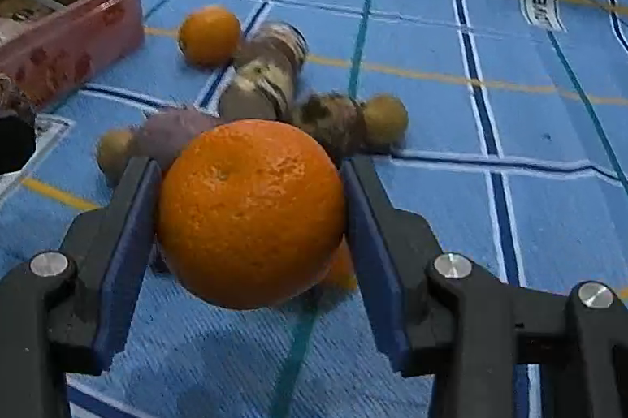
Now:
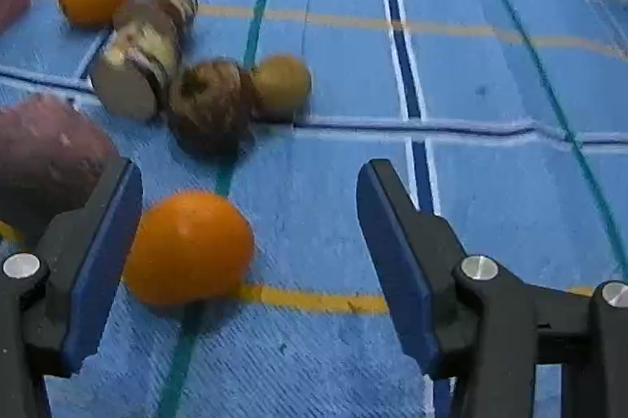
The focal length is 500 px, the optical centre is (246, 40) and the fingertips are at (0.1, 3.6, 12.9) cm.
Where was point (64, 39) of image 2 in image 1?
[180, 72]
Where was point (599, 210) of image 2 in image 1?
out of view
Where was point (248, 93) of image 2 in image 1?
[360, 122]
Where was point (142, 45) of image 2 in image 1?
[268, 77]
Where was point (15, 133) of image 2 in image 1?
[176, 132]
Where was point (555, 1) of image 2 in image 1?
[610, 68]
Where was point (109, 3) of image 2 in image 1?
[226, 43]
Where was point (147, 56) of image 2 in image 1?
[273, 86]
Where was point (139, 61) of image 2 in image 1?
[267, 89]
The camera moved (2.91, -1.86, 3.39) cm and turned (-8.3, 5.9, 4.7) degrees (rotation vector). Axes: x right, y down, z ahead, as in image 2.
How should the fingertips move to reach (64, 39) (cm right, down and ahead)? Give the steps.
In image 1: (180, 72)
Lens distortion: too large to triangulate
Depth by eye ≈ 25.6 cm
Right of the camera ≈ -9.8 cm
Down from the camera ≈ -0.1 cm
From the fingertips = (right, down, depth) − fingertips = (-9.8, -0.1, 25.6) − (0.1, 3.6, 12.9) = (-9.9, -3.7, 12.7) cm
Between the fingers? no
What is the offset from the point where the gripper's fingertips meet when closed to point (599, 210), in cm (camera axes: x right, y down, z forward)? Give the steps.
In image 1: out of view, so can't triangulate
Depth by eye ≈ 14.9 cm
Right of the camera ≈ 13.6 cm
Down from the camera ≈ 6.6 cm
From the fingertips = (right, down, depth) − fingertips = (13.6, 6.6, 14.9) − (0.1, 3.6, 12.9) = (13.5, 3.0, 2.0) cm
Between the fingers? no
